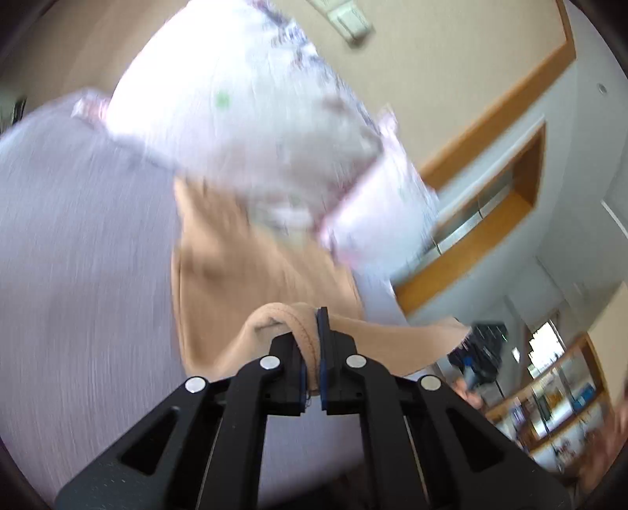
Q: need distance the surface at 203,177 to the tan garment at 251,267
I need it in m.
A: A straight line from the surface at 203,177 to the tan garment at 251,267 would be 0.188 m long.
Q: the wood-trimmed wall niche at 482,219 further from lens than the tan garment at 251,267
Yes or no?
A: yes
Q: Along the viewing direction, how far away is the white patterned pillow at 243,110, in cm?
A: The white patterned pillow at 243,110 appears at a camera distance of 32.3 cm.
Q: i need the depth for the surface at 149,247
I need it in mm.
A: Measured from the camera, the surface at 149,247 is 213 mm away.
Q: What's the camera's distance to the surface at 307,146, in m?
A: In this image, the depth of the surface at 307,146 is roughly 0.421 m.
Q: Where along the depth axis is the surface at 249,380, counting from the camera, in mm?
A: The camera sees the surface at 249,380 at a depth of 69 mm.
